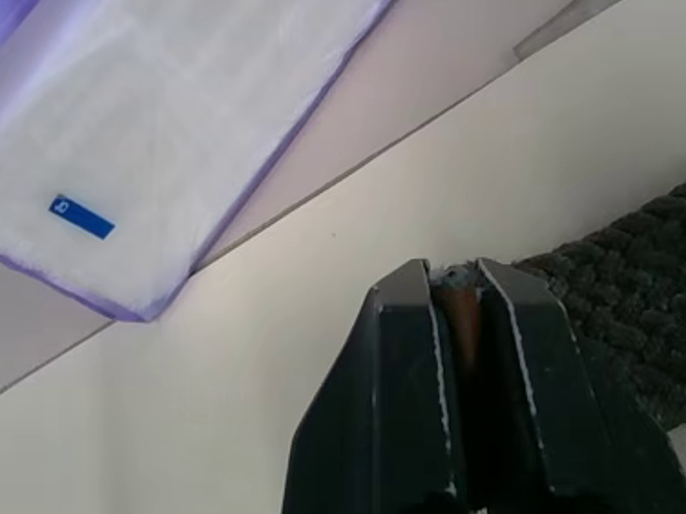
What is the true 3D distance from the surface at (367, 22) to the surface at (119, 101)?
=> ~5.6 cm.
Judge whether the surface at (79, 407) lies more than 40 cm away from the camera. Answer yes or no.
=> No.
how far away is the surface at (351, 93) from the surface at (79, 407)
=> ~9.1 cm.
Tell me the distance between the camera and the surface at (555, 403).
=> ~6.4 cm.
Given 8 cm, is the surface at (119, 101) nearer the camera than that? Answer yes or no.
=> No.
